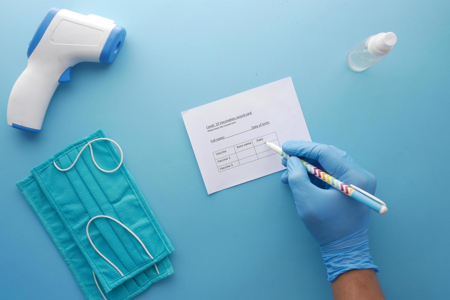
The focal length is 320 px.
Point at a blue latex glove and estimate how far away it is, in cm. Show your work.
Position in the image: (331, 204)
Endpoints: (304, 140), (355, 267)
Apparent size = √((355 - 304)² + (267 - 140)²) = 137 px
Physical size ≈ 15.5 cm
Depth = focal length × physical size / apparent size = 320 × 15.5 / 137 = 36.2 cm
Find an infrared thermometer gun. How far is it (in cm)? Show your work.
Position in the image: (59, 61)
Endpoints: (7, 118), (99, 17)
Apparent size = √((99 - 7)² + (118 - 17)²) = 137 px
Physical size ≈ 16.1 cm
Depth = focal length × physical size / apparent size = 320 × 16.1 / 137 = 37.6 cm
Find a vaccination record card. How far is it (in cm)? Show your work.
Position in the image: (244, 133)
Endpoints: (197, 162), (297, 99)
Apparent size = √((297 - 197)² + (162 - 99)²) = 118 px
Physical size ≈ 14.6 cm
Depth = focal length × physical size / apparent size = 320 × 14.6 / 118 = 39.6 cm
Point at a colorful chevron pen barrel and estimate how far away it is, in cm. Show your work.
Position in the image: (339, 184)
Endpoints: (265, 143), (387, 211)
Apparent size = √((387 - 265)² + (211 - 143)²) = 140 px
Physical size ≈ 14.4 cm
Depth = focal length × physical size / apparent size = 320 × 14.4 / 140 = 32.9 cm
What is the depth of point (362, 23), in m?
0.395
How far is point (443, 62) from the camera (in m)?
0.397
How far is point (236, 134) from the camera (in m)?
0.397
